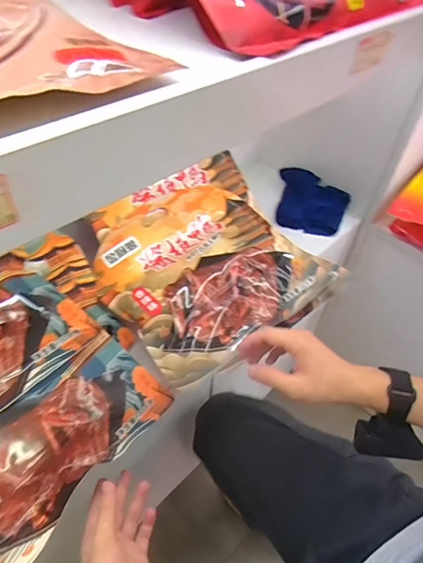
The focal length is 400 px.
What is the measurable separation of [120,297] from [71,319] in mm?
98

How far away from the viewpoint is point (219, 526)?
1.001 m

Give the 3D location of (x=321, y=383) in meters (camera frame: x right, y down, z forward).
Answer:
(0.124, 0.116, 0.459)

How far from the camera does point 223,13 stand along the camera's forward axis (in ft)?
1.276

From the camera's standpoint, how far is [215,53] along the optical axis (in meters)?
0.404

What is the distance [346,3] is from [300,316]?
423 millimetres

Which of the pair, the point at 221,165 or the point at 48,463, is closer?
the point at 48,463

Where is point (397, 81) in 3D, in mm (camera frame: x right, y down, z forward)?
(330, -357, 719)

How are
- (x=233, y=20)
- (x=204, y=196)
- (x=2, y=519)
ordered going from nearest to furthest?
(x=233, y=20) → (x=2, y=519) → (x=204, y=196)

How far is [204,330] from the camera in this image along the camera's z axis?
59.5 cm

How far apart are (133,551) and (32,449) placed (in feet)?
0.546

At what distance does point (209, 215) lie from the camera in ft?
2.354

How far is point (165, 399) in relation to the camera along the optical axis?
558mm

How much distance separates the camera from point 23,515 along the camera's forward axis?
45.8 cm

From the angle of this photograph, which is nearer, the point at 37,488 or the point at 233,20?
the point at 233,20

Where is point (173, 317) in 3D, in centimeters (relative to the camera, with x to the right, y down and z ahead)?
(-5.4, 5.2, 58.2)

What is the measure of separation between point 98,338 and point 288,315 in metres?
0.291

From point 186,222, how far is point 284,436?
37.5 cm

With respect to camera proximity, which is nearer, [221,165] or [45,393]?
[45,393]

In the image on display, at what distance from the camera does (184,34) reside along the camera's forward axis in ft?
1.431

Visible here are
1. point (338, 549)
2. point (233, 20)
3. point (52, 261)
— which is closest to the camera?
point (233, 20)

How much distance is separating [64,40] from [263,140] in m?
0.684

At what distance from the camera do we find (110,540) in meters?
0.417
